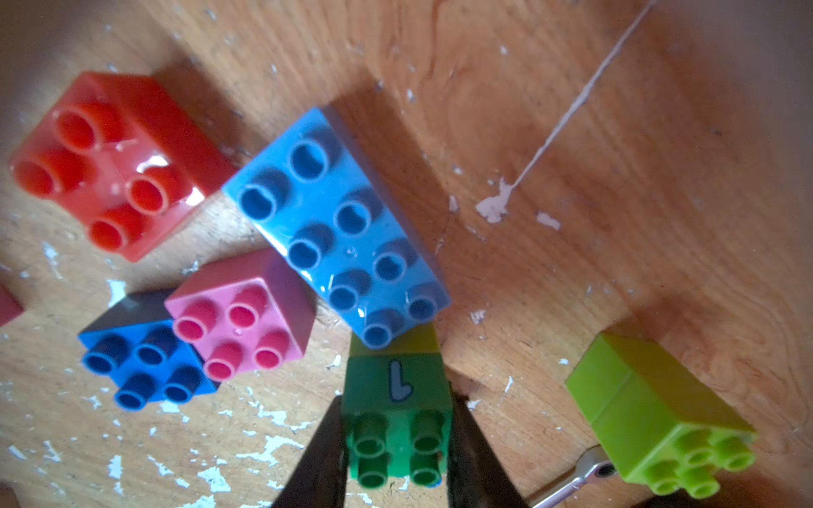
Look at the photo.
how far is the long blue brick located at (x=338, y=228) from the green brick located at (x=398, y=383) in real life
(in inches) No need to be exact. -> 2 in
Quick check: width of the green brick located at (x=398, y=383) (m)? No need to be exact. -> 0.03 m
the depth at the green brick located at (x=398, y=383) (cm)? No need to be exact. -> 9 cm
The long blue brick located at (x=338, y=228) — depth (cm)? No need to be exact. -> 7 cm
